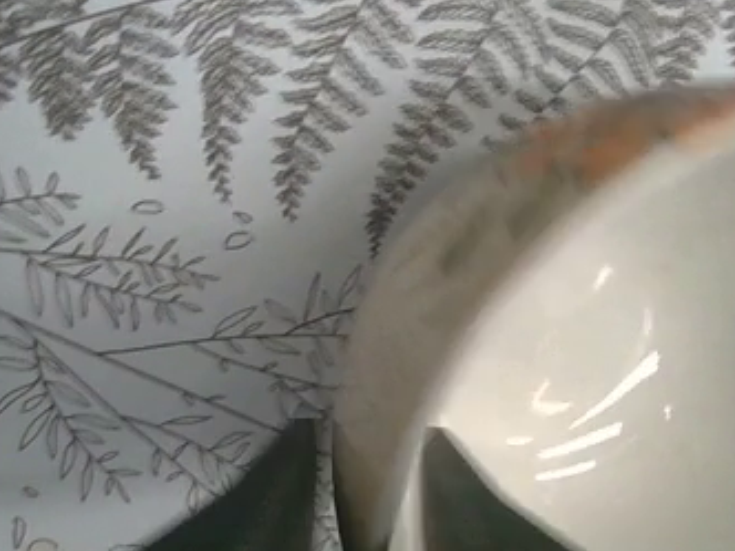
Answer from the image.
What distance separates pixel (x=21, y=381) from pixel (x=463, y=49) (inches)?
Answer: 3.9 inches
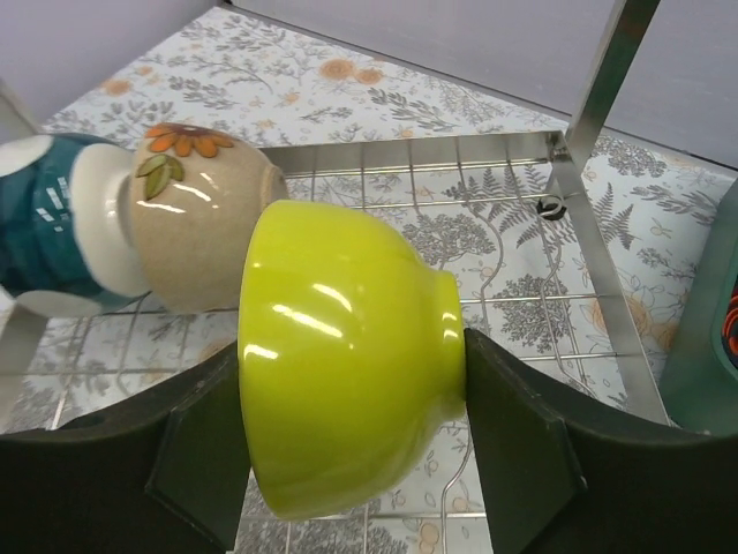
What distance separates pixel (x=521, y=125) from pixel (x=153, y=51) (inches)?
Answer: 17.9 inches
